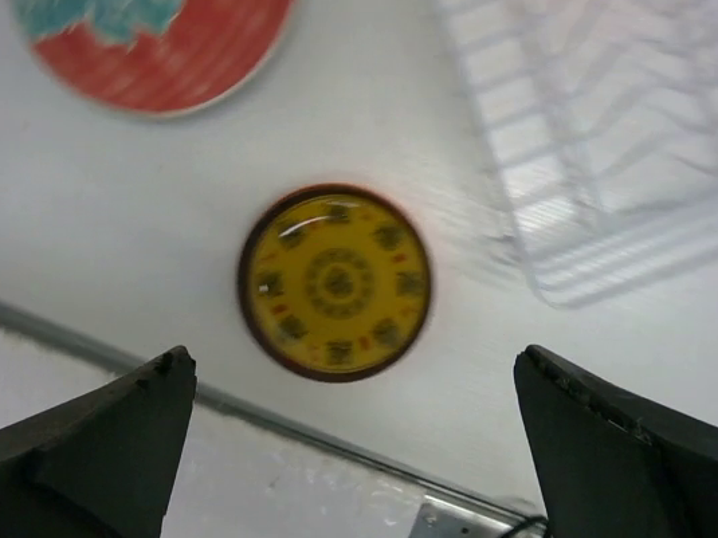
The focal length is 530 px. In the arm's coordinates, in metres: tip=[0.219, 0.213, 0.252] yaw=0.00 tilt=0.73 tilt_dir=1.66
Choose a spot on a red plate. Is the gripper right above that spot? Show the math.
Red plate: at (181, 65)
Spot straight below the gripper: (382, 264)
Gap right in the picture ≈ -0.142 m
Gap up in the picture ≈ 0.145 m
Picture right, in the arm's axes = (cos(yaw), sin(yaw)) = (cos(0.00), sin(0.00)) = (1.000, 0.000)
Picture up, in the arm's axes = (-sin(yaw), cos(yaw)) = (0.000, 1.000)
Move = gap right × picture right + gap up × picture up = -0.142 × (1.000, 0.000) + 0.145 × (0.000, 1.000) = (-0.142, 0.145) m
New position = tip + move = (0.219, 0.213) + (-0.142, 0.145) = (0.077, 0.358) m
Distance to move = √((-0.142)² + 0.145²) = 0.203 m
Lined up (within 0.02 m)? 0.203 ≥ 0.02, so no
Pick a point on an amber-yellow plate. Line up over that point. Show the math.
Amber-yellow plate: at (333, 277)
Spot straight below the gripper: (382, 264)
Gap right in the picture ≈ -0.038 m
Gap up in the picture ≈ -0.010 m
Picture right, in the arm's axes = (cos(yaw), sin(yaw)) = (cos(0.00), sin(0.00)) = (1.000, 0.000)
Picture up, in the arm's axes = (-sin(yaw), cos(yaw)) = (0.000, 1.000)
Move = gap right × picture right + gap up × picture up = -0.038 × (1.000, 0.000) + (-0.010) × (0.000, 1.000) = (-0.038, -0.010) m
New position = tip + move = (0.219, 0.213) + (-0.038, -0.010) = (0.181, 0.203) m
Distance to move = √((-0.038)² + (-0.010)²) = 0.039 m
Lined up already (within 0.02 m)? 0.039 ≥ 0.02, so no
